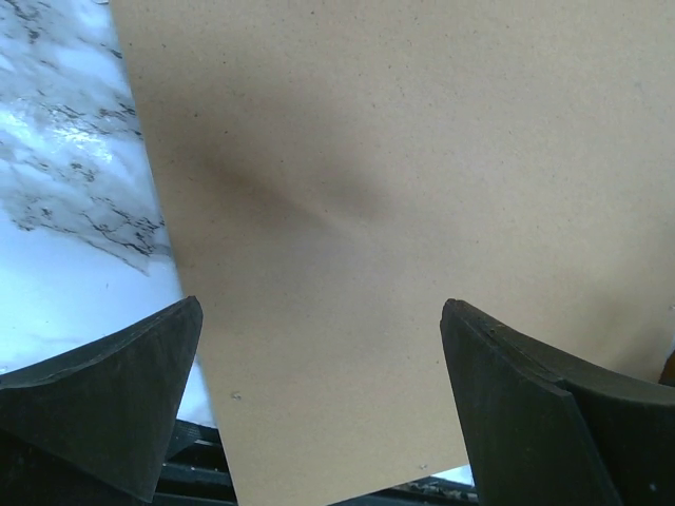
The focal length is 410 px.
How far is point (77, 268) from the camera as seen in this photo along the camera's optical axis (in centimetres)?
16.2

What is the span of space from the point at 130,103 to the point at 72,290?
78 mm

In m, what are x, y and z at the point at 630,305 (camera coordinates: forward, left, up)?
(0.264, -0.187, -0.030)

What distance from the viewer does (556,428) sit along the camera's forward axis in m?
0.072

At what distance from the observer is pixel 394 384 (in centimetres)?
23.5

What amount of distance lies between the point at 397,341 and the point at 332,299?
4.8 cm

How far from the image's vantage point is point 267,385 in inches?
8.34

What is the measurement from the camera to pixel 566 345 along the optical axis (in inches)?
10.33

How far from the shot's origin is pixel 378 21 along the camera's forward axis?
15.2 centimetres

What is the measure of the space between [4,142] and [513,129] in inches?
7.86

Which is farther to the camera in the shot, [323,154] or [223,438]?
[223,438]

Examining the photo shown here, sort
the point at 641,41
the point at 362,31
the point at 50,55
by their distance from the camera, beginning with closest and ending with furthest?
the point at 50,55, the point at 362,31, the point at 641,41

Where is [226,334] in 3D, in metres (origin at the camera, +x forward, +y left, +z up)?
(0.192, 0.053, -0.036)

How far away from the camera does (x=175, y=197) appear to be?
0.524 ft

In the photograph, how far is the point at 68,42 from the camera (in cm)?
13.1

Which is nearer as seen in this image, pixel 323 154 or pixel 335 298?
pixel 323 154

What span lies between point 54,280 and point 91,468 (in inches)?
4.19

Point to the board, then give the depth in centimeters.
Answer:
(401, 211), 18.9 centimeters
